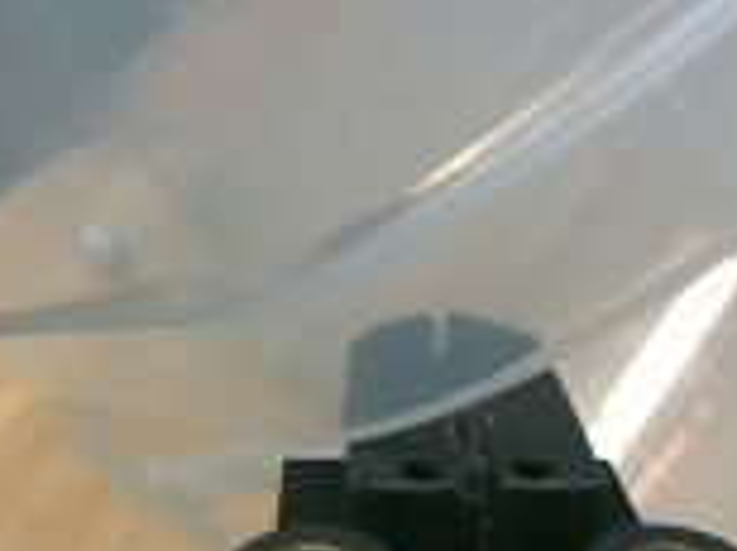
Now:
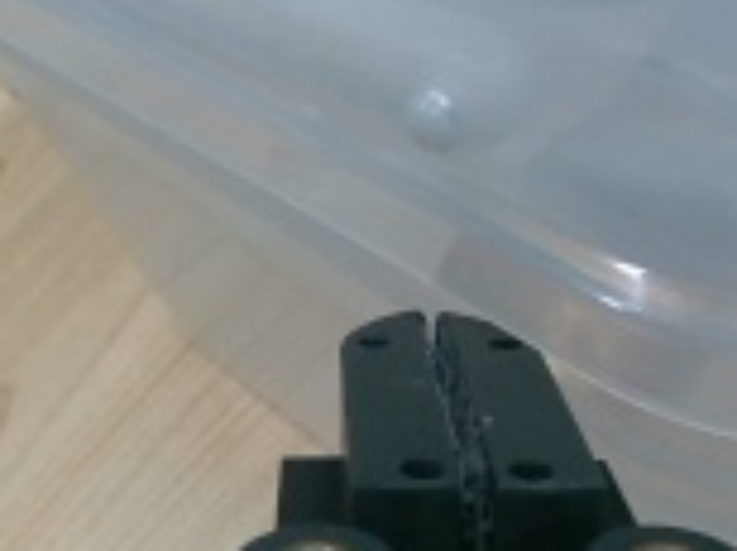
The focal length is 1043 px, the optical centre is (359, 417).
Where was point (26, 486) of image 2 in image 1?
out of view
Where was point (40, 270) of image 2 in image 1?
out of view
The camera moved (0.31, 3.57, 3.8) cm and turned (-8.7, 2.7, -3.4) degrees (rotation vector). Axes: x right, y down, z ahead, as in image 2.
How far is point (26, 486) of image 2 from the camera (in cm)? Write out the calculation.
In image 1: out of view, so can't triangulate
Depth by eye ≈ 23.0 cm
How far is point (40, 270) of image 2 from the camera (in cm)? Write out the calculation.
In image 1: out of view, so can't triangulate
Depth by eye ≈ 26.2 cm
